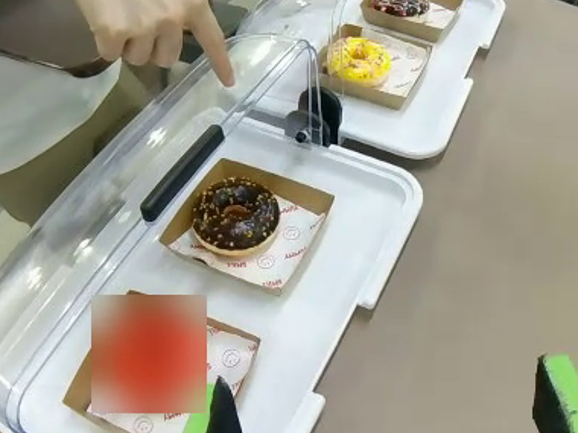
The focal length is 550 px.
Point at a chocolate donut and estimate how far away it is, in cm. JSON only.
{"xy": [235, 214], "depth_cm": 56.8}
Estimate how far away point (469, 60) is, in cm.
77.0
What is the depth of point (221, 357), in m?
0.49
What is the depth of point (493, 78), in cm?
77.9
